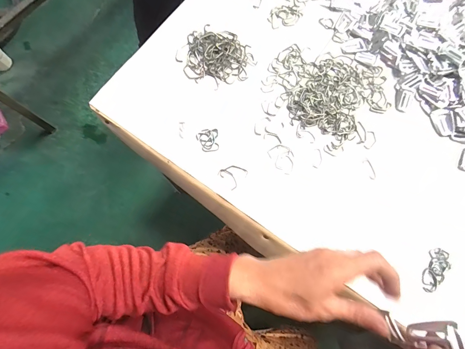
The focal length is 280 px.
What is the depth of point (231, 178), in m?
0.427
